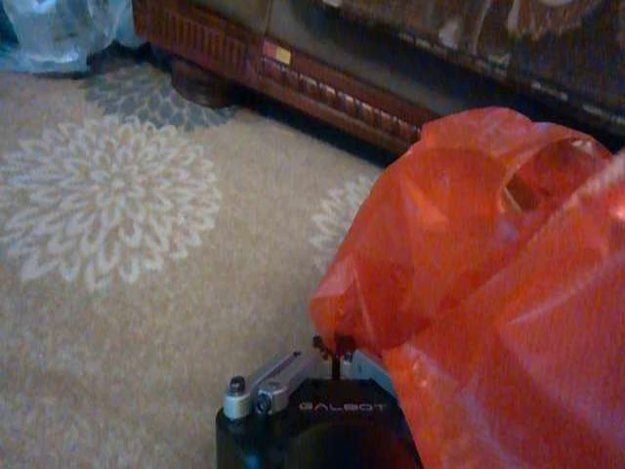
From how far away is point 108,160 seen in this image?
0.55 meters

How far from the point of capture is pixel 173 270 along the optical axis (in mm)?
459

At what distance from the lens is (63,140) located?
0.54 metres

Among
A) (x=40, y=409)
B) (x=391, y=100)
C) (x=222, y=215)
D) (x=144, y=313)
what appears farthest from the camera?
(x=391, y=100)

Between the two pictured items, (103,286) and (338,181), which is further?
(338,181)

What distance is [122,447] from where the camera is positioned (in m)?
0.32

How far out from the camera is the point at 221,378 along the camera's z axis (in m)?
0.39

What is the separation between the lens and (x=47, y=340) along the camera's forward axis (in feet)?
1.17

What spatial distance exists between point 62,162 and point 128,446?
38.4cm

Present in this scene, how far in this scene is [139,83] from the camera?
707mm

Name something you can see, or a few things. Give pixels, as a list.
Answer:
- garbage bag [487,283]

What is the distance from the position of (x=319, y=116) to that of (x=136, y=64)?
1.501 ft

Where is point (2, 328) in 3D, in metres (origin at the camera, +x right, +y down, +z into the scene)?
(-0.347, 0.075, 0.350)

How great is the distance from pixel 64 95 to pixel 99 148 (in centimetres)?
14.9

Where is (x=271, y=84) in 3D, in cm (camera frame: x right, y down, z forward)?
(-9.3, -23.7, 65.4)

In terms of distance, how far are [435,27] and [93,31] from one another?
0.64m

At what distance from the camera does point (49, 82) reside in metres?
0.62

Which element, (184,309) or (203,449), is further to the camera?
(184,309)
